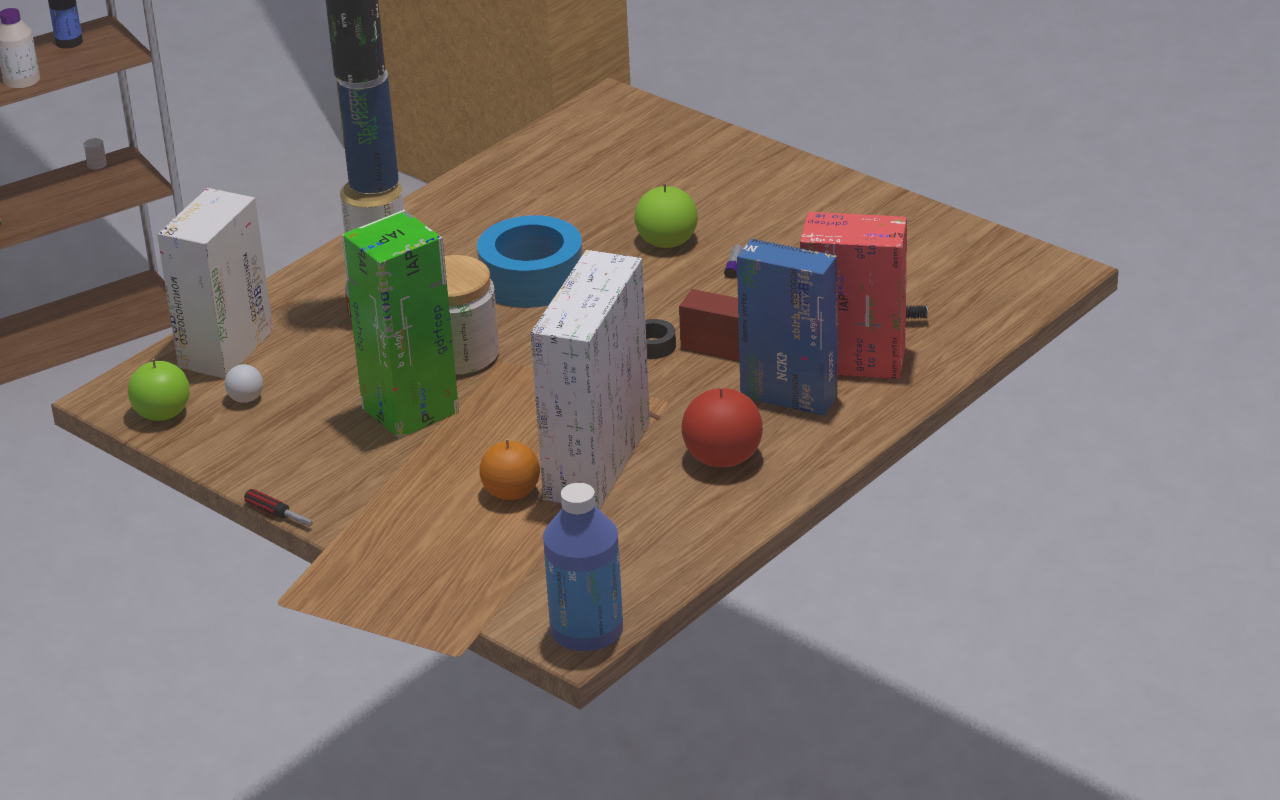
Query: teleop here, will the box at 709,324 fit between the pads at 0.09 feet open? Reply YES or NO.
Result: NO
